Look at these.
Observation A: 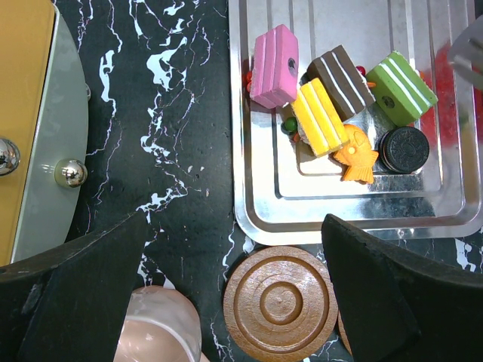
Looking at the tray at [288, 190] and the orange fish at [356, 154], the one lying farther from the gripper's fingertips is the orange fish.
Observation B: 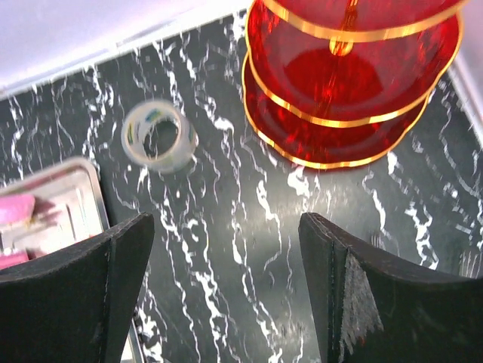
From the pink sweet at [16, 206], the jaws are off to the right as seen in the photo.
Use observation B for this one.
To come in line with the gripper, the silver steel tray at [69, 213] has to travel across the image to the right.
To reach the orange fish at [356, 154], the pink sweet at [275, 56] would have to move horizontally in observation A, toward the right.
